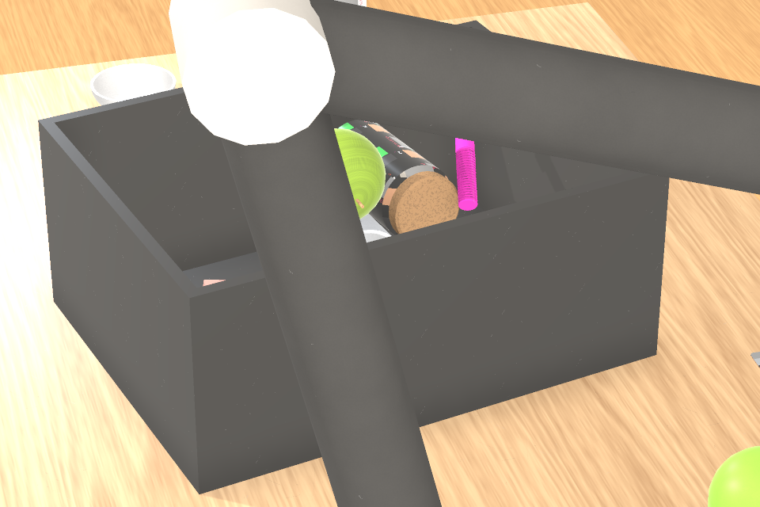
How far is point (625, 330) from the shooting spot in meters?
1.827

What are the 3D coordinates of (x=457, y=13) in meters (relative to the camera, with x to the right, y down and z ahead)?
(0.137, -0.420, 4.054)

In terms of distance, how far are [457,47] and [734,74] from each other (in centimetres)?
278.6

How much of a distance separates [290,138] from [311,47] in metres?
0.056

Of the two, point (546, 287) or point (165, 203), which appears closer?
point (546, 287)

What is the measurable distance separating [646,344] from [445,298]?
0.685 feet

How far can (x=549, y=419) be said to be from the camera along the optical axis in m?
1.779

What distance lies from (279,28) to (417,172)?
779mm

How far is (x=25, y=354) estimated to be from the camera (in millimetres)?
1857

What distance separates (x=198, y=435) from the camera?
5.482ft

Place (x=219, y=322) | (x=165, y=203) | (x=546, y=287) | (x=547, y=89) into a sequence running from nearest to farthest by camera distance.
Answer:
(x=547, y=89), (x=219, y=322), (x=546, y=287), (x=165, y=203)

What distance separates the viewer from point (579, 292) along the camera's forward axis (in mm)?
1784

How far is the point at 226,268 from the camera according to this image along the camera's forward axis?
1.964 m

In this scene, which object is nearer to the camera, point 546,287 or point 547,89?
point 547,89

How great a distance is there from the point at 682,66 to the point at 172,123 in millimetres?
2112

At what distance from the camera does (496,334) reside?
1764 millimetres

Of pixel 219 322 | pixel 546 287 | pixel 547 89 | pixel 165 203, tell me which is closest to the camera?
pixel 547 89

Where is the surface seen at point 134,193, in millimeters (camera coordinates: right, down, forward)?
(-202, -49, 1901)

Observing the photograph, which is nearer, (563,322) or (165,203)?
(563,322)

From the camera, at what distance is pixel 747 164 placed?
1.171 m

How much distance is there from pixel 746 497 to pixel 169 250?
1.906 ft

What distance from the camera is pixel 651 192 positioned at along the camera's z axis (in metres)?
1.771

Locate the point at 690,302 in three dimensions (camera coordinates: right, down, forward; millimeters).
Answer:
(258, 40, 1924)
